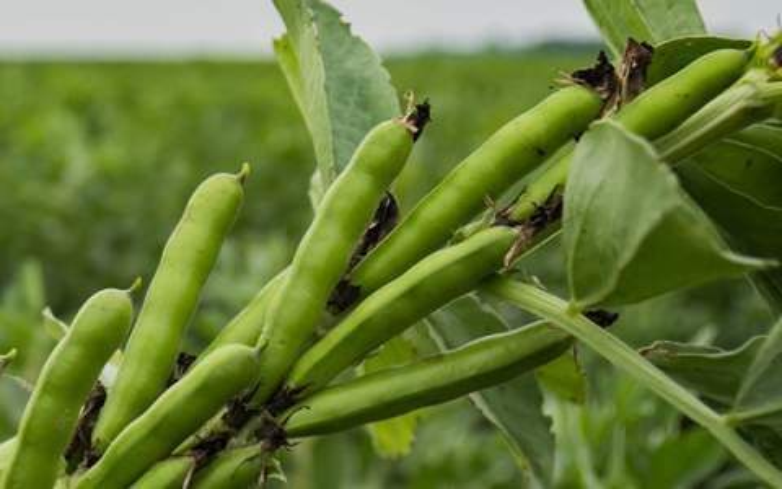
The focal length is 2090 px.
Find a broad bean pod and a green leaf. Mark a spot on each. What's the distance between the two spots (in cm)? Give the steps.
Broad bean pod: pixel (331, 248), depth ≈ 61.2 cm
Green leaf: pixel (636, 225), depth ≈ 55.9 cm
Gap in the image plane ≈ 8.3 cm
Depth gap = 61.2 - 55.9 = 5.3 cm
Distance = sqrt(gap in the image plane^2 + depth gap^2) = sqrt(8.3^2 + 5.3^2) = 9.8 cm
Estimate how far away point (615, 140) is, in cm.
55.9
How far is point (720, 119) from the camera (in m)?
0.591
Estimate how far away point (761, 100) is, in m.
0.587
